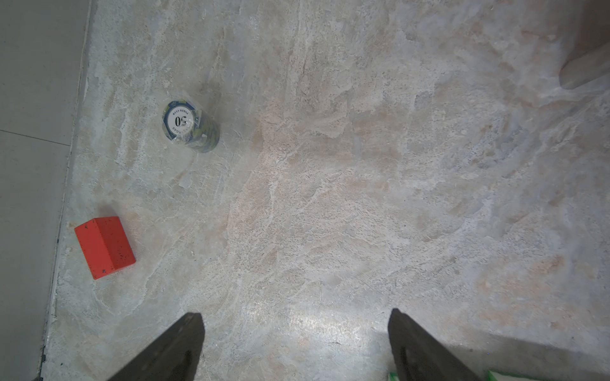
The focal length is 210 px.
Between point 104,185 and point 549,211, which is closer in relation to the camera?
point 549,211

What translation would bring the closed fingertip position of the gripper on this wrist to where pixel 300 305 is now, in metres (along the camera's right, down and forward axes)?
(0.004, 0.062, 0.146)

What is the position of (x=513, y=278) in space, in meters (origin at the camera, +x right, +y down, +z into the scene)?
(0.227, 0.077, 0.223)

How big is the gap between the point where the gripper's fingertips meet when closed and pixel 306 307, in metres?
0.159

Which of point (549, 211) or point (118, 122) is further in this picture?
point (118, 122)

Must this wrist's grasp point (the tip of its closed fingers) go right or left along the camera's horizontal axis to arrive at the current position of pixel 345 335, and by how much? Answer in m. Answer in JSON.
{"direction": "right", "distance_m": 0.054}

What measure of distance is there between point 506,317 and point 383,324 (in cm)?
12.8

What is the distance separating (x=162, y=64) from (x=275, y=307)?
0.293m

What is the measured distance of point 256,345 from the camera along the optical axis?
245 mm

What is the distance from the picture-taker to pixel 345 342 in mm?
238

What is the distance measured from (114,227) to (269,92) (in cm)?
22.9

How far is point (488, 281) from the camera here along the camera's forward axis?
225 mm

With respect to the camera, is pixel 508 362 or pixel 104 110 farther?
pixel 104 110

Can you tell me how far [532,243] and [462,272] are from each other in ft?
0.248

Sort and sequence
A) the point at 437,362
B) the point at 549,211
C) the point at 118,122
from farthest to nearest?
the point at 118,122, the point at 549,211, the point at 437,362

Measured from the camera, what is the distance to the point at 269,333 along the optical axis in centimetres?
24.4

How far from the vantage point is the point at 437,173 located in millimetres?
228

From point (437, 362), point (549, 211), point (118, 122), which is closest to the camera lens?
point (437, 362)

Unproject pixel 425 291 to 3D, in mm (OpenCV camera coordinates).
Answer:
(140, 93, 230)

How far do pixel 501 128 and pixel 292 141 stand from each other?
0.720 feet

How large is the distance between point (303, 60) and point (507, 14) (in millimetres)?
211

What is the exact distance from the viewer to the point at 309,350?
24.1 centimetres

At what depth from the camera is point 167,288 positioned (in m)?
0.253

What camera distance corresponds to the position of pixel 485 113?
0.729 ft

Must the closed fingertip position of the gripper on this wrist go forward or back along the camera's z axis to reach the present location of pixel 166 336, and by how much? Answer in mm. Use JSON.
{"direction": "back", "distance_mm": 19}

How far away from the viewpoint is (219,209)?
0.246 m

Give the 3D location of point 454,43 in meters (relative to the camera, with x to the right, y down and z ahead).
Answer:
(0.165, -0.153, 0.223)
